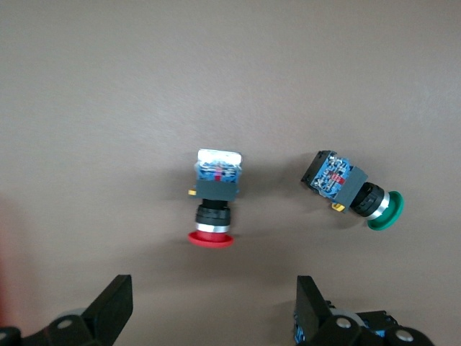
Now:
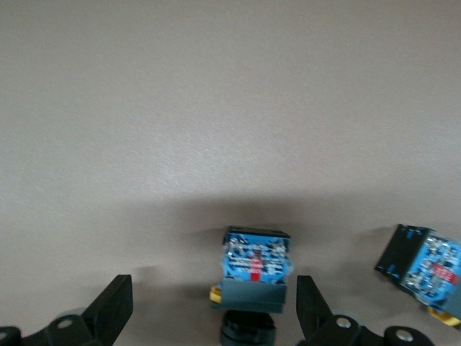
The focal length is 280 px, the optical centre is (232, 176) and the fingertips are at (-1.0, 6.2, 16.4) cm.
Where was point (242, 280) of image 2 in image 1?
[209, 180]
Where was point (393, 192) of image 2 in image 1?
[317, 128]
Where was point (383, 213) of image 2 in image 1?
[309, 142]
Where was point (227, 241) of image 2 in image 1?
[200, 156]
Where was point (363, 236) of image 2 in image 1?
[294, 159]
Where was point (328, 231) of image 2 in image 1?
[270, 154]
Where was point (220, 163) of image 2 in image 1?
[196, 106]
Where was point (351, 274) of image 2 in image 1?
[285, 184]
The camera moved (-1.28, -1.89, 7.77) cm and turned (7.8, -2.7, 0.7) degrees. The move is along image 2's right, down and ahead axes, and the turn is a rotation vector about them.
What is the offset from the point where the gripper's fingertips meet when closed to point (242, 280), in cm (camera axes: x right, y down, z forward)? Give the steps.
In image 1: (209, 180)
Lens distortion: small
Without the rotation = (209, 180) rotated by (-7.8, 2.7, -0.7) degrees = (222, 219)
Disparity in y = 219 - 280 = -61 px
Pixels from centre = 219 - 176 = 43 px
Depth = (focal length * move down - pixels from centre * move ahead) / disparity = (280 * (-1.89) - 43 * 7.77) / (-61) = (-529.2 - 334.11) / (-61) = -863.31 / (-61) = 14.2 cm
Right of the camera = (x - centre x) * depth / focal length = (242 - 232) * 14.2 / 280 = 0.5 cm
Down from the camera = (y - centre y) * depth / focal length = (280 - 176) * 14.2 / 280 = 5.3 cm
From the fingertips = (right, down, depth) - fingertips = (0.5, 5.3, 14.2) - (-1.0, 6.2, 16.4) = (1.5, -0.9, -2.2) cm
Between the fingers? maybe
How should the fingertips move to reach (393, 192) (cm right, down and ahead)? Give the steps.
In image 1: (317, 128)
Lens distortion: small
Without the rotation = (317, 128) rotated by (-7.8, 2.7, -0.7) degrees = (330, 165)
Disparity in x = 330 - 393 = -63 px
Pixels from centre = 330 - 232 = 98 px
Depth = (focal length * move right - pixels from centre * move ahead) / disparity = (280 * (-1.28) - 98 * 7.77) / (-63) = (-358.4 - 761.46) / (-63) = -1119.86 / (-63) = 17.8 cm
Right of the camera = (x - centre x) * depth / focal length = (393 - 232) * 17.8 / 280 = 10.2 cm
Down from the camera = (y - centre y) * depth / focal length = (192 - 176) * 17.8 / 280 = 1.0 cm
From the fingertips = (right, down, depth) - fingertips = (10.2, 1.0, 17.8) - (-1.0, 6.2, 16.4) = (11.2, -5.2, 1.4) cm
Between the fingers? no
